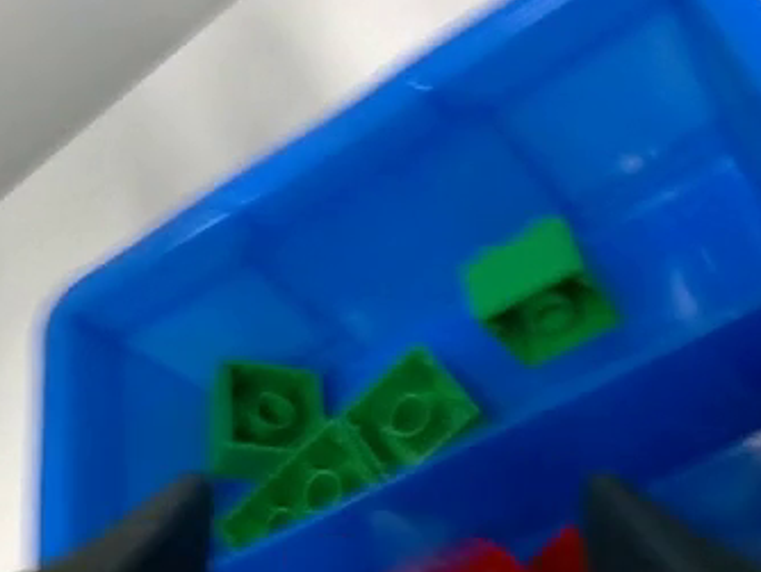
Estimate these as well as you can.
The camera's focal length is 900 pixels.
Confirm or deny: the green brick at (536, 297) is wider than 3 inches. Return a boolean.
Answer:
False
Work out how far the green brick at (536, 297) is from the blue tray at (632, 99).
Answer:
Measured in 3D, the distance from the green brick at (536, 297) to the blue tray at (632, 99) is 2.3 inches.
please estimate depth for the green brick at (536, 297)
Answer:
The green brick at (536, 297) sits 9.6 inches from the camera.
